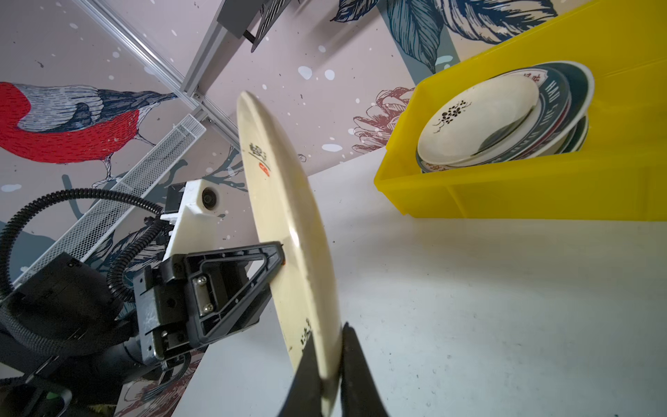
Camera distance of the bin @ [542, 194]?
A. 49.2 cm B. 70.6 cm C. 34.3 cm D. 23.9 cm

D

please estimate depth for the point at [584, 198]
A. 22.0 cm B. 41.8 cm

A

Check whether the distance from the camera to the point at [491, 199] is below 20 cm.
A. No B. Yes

A

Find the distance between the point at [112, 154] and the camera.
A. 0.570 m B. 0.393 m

A

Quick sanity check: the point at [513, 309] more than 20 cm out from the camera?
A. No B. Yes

B

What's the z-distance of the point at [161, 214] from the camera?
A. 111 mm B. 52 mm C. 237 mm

C

